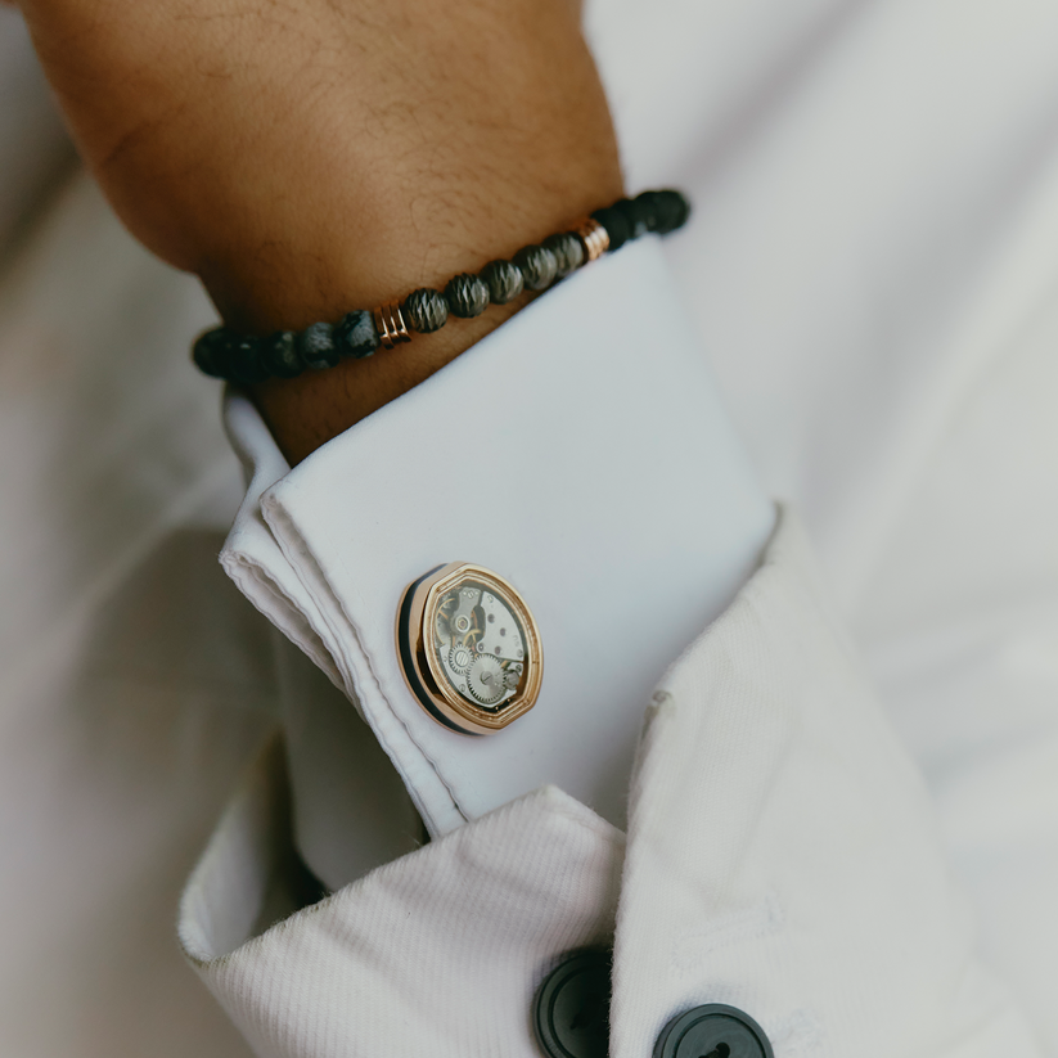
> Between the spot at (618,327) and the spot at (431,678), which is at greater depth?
The spot at (618,327), by depth.
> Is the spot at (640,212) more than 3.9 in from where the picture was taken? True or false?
True
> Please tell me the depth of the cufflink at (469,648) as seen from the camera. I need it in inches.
Somewhere near 7 in.
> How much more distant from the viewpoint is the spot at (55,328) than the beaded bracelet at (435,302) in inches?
Estimated 3 in.
